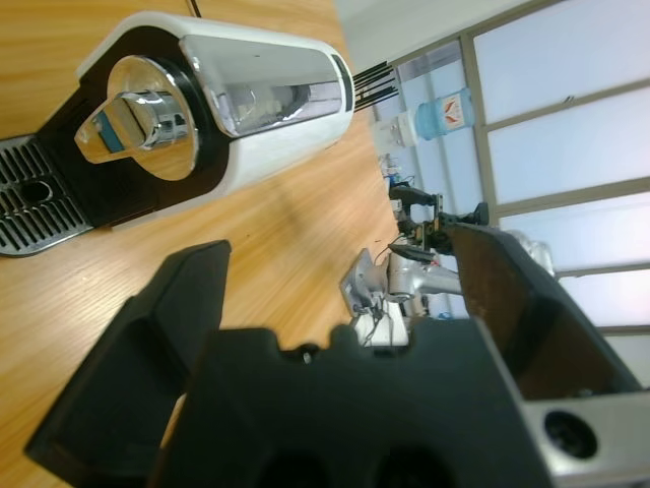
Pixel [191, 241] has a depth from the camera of fourteen inches.
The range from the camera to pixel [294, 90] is eight inches.
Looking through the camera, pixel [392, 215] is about forty-four inches away.
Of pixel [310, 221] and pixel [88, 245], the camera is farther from pixel [310, 221].
